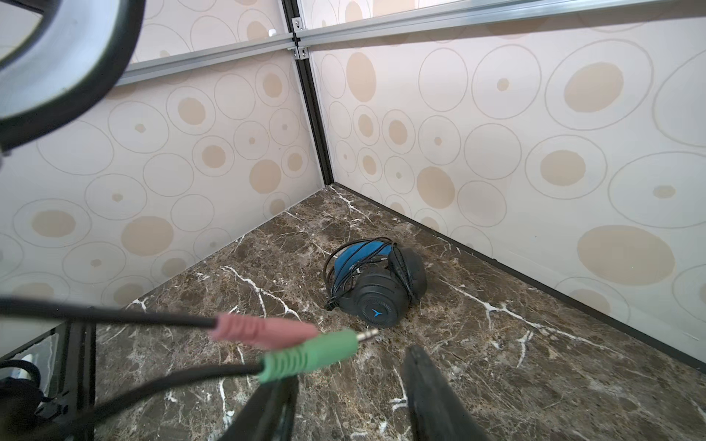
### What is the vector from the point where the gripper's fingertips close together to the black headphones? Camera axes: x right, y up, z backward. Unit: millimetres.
(36, -63, -317)

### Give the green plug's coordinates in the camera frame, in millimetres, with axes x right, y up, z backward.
(-8, -41, -83)

